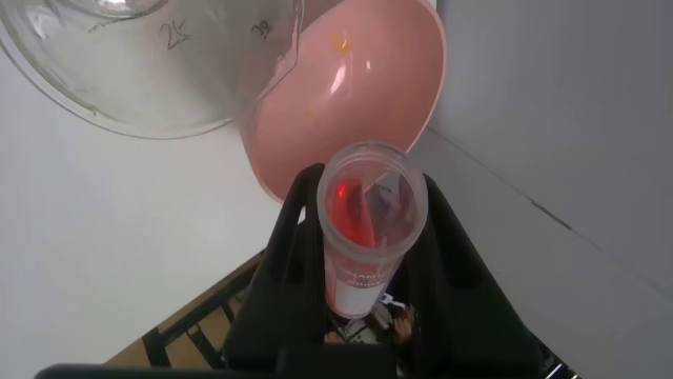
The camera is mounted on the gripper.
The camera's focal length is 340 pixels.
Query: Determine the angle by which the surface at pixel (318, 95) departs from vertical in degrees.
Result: 80
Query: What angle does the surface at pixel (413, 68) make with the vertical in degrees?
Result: 25
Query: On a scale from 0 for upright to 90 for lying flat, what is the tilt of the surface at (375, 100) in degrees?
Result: 30
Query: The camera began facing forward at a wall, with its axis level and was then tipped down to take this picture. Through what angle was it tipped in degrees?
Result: 33
